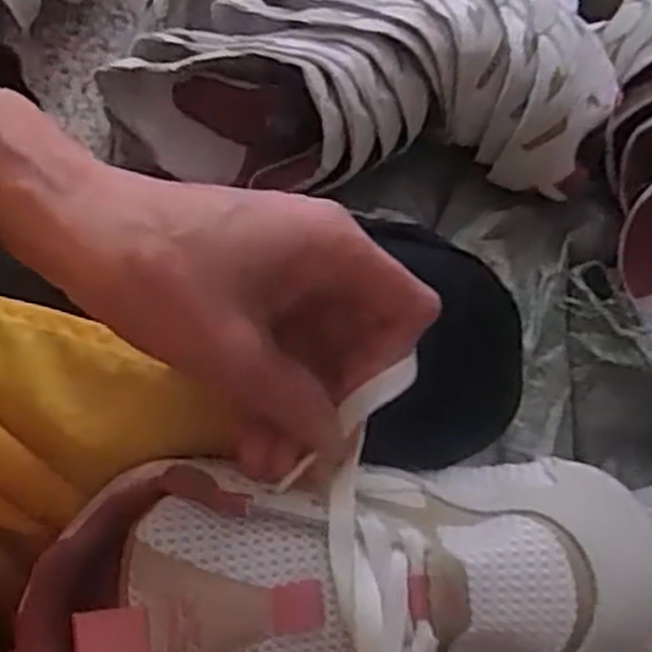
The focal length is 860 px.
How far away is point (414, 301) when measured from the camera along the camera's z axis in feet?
0.907

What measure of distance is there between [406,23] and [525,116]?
11.3 centimetres

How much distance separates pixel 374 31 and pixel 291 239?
0.465 metres

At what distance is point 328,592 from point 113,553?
0.267 ft

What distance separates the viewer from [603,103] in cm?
68.4

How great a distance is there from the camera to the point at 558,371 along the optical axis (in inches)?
28.02

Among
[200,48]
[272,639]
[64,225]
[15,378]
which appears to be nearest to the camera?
[64,225]

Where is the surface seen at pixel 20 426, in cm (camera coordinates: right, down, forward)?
(-11.3, 3.7, 30.7)

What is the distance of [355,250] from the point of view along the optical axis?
0.857ft

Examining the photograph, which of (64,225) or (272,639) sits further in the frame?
(272,639)

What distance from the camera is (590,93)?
0.675 meters

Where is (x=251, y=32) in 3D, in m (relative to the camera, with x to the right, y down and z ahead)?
(-0.059, -0.222, 0.668)

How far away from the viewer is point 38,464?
0.312 meters

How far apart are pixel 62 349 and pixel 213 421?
0.063 metres

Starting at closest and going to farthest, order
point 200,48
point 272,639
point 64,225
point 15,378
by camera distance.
point 64,225 → point 272,639 → point 15,378 → point 200,48

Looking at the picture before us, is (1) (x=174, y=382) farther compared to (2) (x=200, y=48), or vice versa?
(2) (x=200, y=48)

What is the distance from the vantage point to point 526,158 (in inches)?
27.45

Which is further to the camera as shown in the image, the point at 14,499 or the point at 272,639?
the point at 14,499

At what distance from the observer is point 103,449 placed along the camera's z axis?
0.310 metres

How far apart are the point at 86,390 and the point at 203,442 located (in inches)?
1.87

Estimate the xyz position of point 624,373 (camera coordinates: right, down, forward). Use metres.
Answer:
(0.233, 0.039, 0.701)

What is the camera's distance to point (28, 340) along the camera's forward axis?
0.313 m

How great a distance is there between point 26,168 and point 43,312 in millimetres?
96
